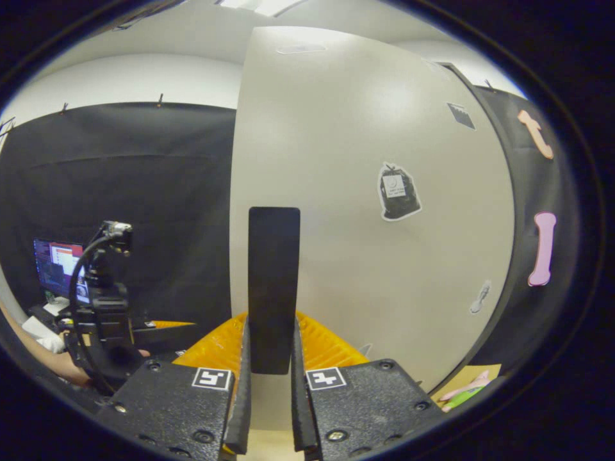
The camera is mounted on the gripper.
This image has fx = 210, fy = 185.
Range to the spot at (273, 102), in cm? about 16.2 centimeters
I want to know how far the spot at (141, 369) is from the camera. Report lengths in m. about 0.042 meters
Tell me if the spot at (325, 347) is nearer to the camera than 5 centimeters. no
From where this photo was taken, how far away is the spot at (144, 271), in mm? about 506 millimeters
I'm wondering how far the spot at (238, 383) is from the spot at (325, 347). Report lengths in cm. about 5.0 centimeters
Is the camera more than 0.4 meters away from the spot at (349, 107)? no
